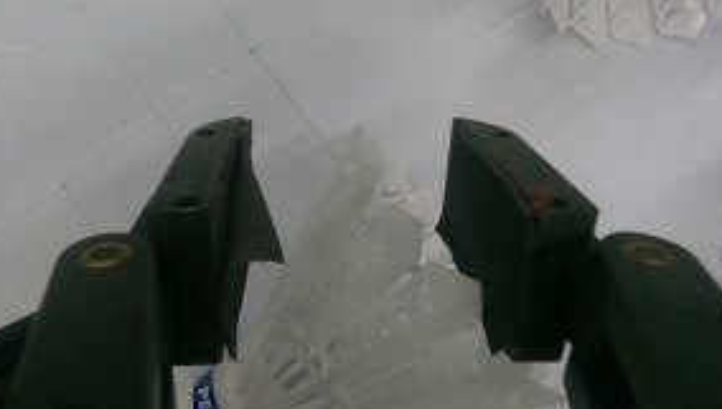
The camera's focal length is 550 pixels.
> Not the pixel distance, the real one: how far is the spot at (148, 153) from the spot at (303, 49) (millimetres)?
approximately 50 mm
> Not the pixel distance, the real one: how far is the spot at (715, 313) from the spot at (509, 118) (millimetres)?
approximately 86 mm
> Not the pixel distance, the real one: how far is the spot at (677, 219) from the spot at (667, 95) (millimetres)?
approximately 33 mm
> Depth estimate for the spot at (148, 153), please. [millimetres]
approximately 141 mm
> Camera distance of the spot at (677, 219) (millimetres)?
approximately 146 mm
> Tell me the distance between the camera and the spot at (565, 265). [millimetres]
approximately 83 mm
> Is the spot at (715, 313) nearer to the camera than the spot at (509, 118), or the other way round?
the spot at (715, 313)
> What's the depth to the spot at (303, 49) (millimetres)?
approximately 147 mm
